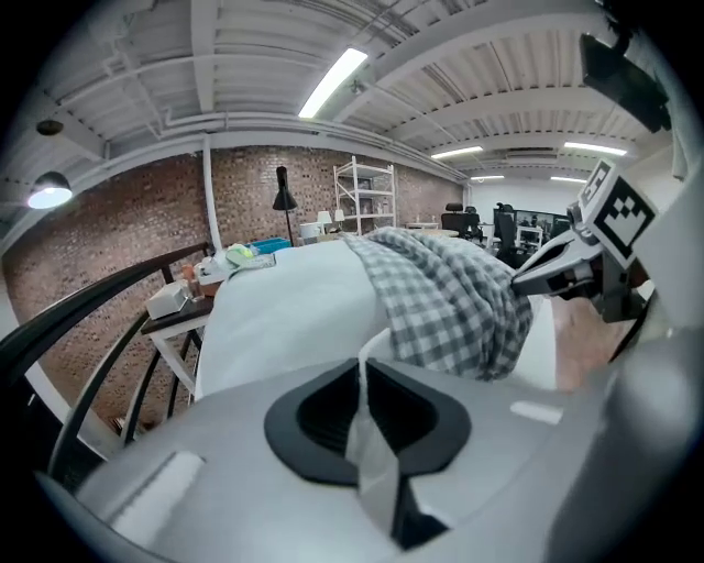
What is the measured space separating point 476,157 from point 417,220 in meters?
2.681

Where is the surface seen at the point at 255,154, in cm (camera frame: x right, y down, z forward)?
(-160.6, -197.2, 204.1)

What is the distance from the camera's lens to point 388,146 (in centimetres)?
309.2

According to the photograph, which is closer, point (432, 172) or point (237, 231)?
point (237, 231)

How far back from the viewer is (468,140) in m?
2.962

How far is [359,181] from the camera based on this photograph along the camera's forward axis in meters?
3.238

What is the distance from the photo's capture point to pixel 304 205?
272.8 cm

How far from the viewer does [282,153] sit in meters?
2.268

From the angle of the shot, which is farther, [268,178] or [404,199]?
[404,199]

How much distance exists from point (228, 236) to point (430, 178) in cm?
556.5

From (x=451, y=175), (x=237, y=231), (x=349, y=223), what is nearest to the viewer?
(x=237, y=231)

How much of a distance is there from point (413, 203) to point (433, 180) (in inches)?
57.89

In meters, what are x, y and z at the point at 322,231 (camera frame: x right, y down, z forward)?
(-0.289, -0.400, 1.370)

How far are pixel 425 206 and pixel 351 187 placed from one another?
2.732m

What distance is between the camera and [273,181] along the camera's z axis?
2.332 meters

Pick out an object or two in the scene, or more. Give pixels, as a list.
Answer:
- white pillow (287,308)
- pillowcase (451,296)

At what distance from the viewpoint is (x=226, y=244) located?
215.4 centimetres

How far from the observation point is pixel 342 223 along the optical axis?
3252 millimetres
